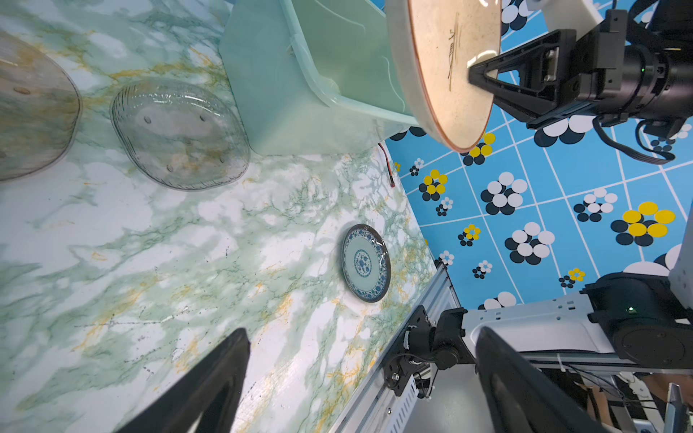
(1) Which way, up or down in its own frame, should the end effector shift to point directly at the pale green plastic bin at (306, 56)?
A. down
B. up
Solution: B
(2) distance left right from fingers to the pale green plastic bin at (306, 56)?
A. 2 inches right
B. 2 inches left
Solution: B
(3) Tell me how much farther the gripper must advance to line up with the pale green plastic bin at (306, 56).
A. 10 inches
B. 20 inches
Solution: A
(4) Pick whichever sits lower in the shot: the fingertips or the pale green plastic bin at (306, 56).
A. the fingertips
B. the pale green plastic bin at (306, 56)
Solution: A
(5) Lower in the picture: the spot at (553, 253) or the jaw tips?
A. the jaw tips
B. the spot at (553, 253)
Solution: A
